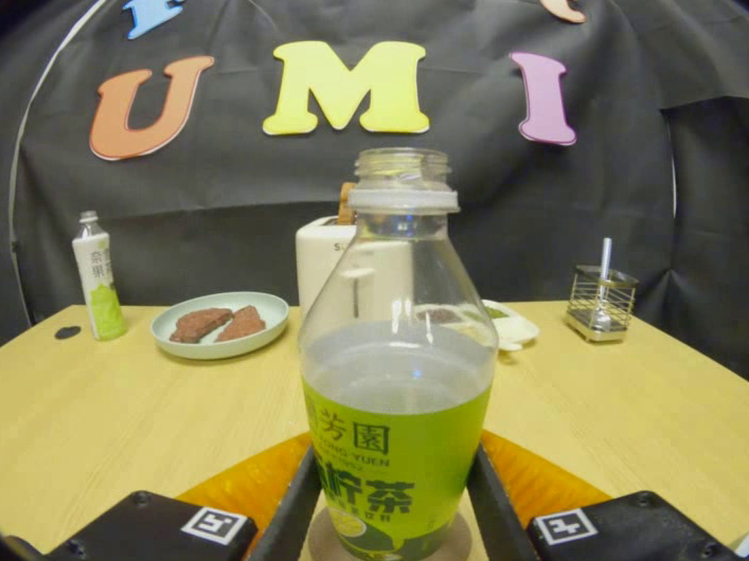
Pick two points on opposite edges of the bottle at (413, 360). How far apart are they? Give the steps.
Actual size ~ 5.8 cm
Edges: (298, 336), (491, 377)
Size in the image = sqrt((491 - 298)**2 + (377 - 336)**2) = 197 px
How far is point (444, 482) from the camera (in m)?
0.096
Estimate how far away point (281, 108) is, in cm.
51.9
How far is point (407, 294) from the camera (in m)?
0.092
